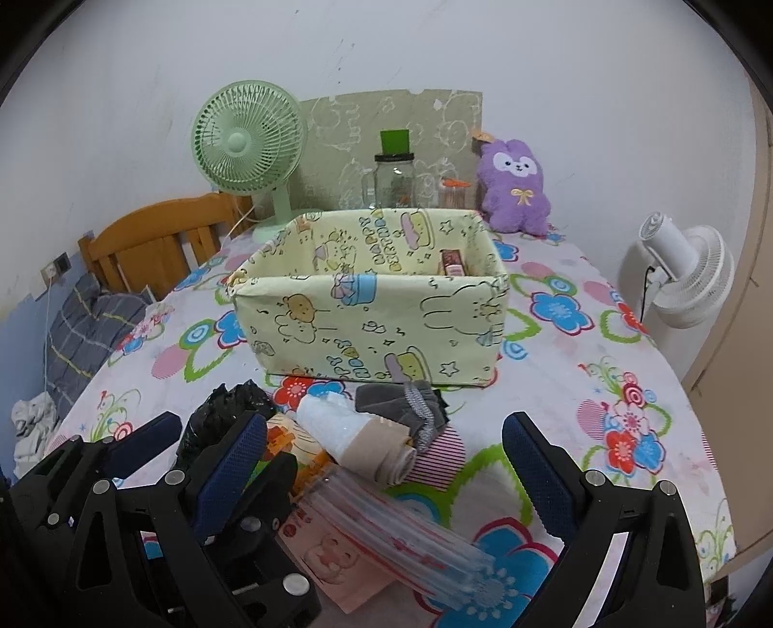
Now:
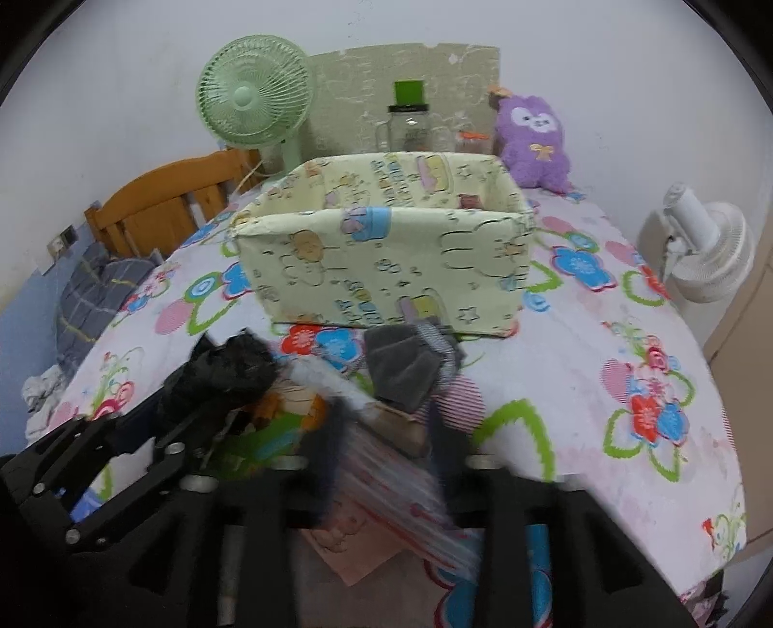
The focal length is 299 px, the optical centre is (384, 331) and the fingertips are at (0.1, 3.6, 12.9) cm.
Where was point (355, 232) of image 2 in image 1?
[344, 297]
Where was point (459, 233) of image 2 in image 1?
[439, 297]
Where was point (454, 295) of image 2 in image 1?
[435, 352]
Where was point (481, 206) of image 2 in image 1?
[462, 262]
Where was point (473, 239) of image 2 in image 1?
[451, 302]
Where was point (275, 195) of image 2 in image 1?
[269, 252]
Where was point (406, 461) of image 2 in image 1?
[389, 501]
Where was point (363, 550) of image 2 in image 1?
[357, 581]
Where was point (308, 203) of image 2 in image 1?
[299, 258]
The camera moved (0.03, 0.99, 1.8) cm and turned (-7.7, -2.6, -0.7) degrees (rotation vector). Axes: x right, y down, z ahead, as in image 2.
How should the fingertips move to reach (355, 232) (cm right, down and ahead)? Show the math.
Match in image 1: (344, 297)
Lens distortion: too large to triangulate
Depth by eye ≈ 16.0 cm
Right of the camera ≈ -1.6 cm
Down from the camera ≈ -5.5 cm
From the fingertips = (right, down, depth) - fingertips = (-1.6, -5.5, 16.0) - (0.1, 3.6, 12.9) = (-1.7, -9.1, 3.1) cm
Between the fingers? no
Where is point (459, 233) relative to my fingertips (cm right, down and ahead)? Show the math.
Match in image 1: (439, 297)
Lens distortion: too large to triangulate
Depth by eye ≈ 14.9 cm
Right of the camera ≈ 4.0 cm
Down from the camera ≈ -5.2 cm
From the fingertips = (right, down, depth) - fingertips = (4.0, -5.2, 14.9) - (0.1, 3.6, 12.9) = (3.9, -8.8, 2.0) cm
Between the fingers? no
